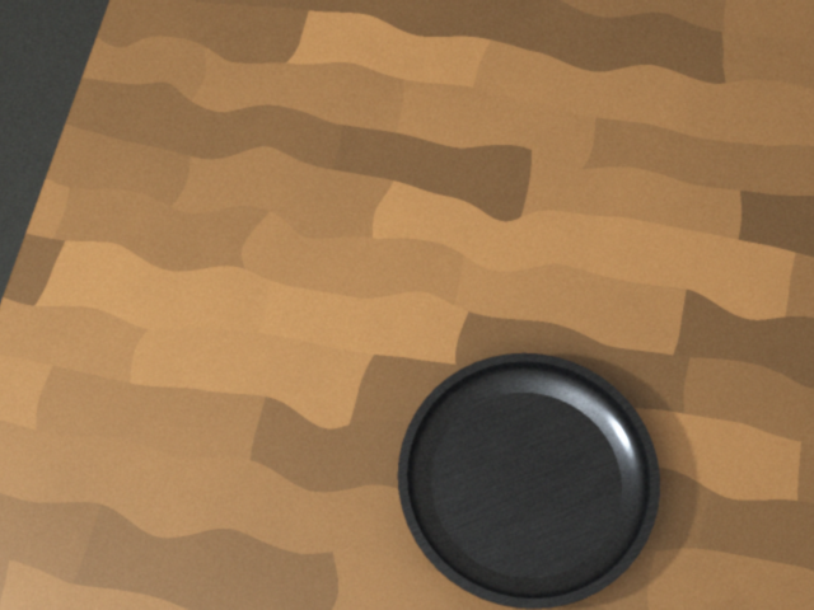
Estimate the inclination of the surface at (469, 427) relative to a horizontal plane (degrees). 0°
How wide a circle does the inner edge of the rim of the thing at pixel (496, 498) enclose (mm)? 123 mm
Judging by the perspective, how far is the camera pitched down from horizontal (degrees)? 67°
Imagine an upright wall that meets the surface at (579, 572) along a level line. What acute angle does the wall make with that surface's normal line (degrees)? 26°
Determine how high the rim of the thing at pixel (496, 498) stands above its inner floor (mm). 14 mm
